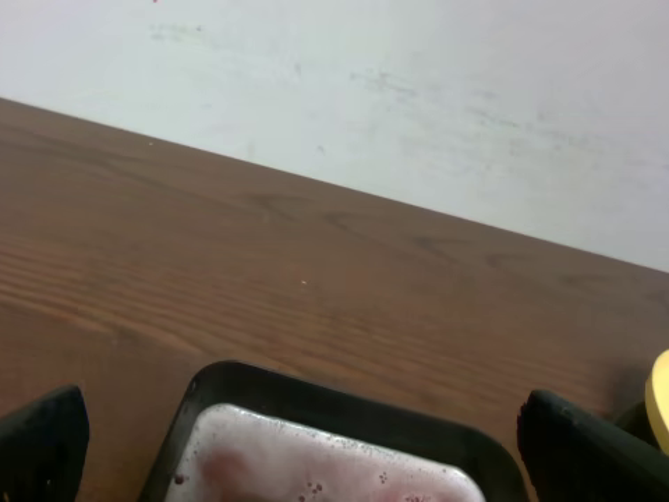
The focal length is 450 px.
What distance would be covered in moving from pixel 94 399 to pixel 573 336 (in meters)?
0.437

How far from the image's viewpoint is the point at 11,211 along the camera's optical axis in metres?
0.367

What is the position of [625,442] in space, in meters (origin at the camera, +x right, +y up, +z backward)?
(0.045, -0.030, -0.073)

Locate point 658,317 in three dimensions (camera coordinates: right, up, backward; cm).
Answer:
(38.8, -8.0, -56.6)

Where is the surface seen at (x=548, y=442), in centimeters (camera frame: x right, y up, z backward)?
(4.0, -3.6, -8.8)

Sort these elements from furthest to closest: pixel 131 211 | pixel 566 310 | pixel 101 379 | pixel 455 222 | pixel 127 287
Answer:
pixel 455 222 → pixel 566 310 → pixel 131 211 → pixel 127 287 → pixel 101 379

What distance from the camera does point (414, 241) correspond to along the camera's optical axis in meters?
0.540

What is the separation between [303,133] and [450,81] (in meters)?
0.187

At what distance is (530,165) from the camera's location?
0.603 meters

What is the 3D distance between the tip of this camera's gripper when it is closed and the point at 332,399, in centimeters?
18.0

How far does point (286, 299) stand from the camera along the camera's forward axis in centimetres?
38.2

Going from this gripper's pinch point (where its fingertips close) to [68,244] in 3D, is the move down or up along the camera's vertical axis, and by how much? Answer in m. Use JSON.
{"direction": "up", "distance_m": 0.039}

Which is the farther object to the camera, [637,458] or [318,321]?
[318,321]

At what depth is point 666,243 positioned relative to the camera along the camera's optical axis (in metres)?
0.673

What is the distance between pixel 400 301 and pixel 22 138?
0.439m

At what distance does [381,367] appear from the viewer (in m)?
0.347

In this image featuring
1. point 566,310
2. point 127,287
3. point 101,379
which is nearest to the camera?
point 101,379

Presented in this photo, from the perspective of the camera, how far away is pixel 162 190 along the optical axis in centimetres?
46.8

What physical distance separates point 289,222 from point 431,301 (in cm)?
17.0

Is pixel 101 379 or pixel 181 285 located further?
pixel 181 285

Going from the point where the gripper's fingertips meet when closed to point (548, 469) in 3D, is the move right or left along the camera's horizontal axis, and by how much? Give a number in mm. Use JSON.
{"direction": "right", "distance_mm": 48}

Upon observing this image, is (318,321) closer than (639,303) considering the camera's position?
Yes

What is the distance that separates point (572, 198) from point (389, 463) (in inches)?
19.71

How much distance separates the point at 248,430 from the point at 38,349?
14.1 centimetres

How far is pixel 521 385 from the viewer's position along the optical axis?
1.250 feet

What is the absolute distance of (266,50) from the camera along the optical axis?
52.1 centimetres

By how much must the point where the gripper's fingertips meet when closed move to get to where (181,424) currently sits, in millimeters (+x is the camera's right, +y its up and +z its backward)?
(-78, -63, -151)
